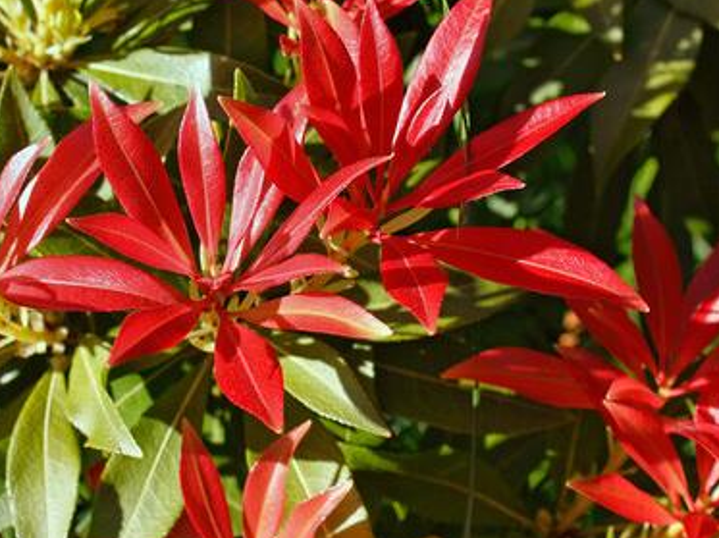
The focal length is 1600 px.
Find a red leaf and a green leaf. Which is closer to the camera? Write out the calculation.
Red leaf: pixel (529, 263), depth: about 48.5 cm
Green leaf: pixel (145, 479), depth: about 53.7 cm
Comparison: 48.5 < 53.7
Closer: red leaf
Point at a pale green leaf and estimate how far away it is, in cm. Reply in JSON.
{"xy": [43, 475], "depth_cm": 53.1}
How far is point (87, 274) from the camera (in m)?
0.475
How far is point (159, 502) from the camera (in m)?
0.535
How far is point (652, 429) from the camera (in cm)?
52.9
